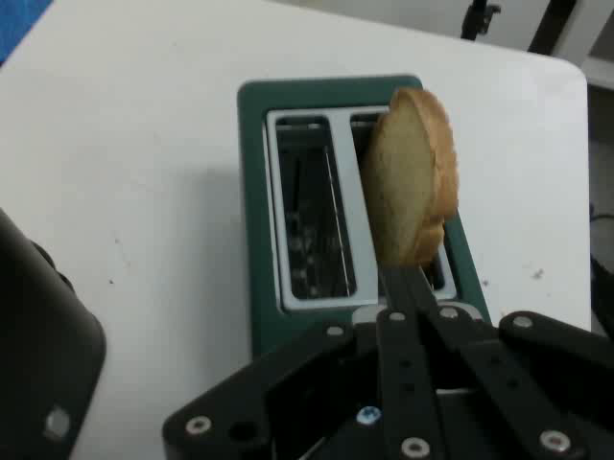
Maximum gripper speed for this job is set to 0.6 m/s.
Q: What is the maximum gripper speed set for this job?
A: 0.6 m/s
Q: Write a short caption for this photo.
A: Robot gripper with bread at a green toaster
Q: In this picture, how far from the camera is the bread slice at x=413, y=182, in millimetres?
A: 324 mm
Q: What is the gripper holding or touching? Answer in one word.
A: Bread
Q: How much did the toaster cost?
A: Can't tell from the photo.
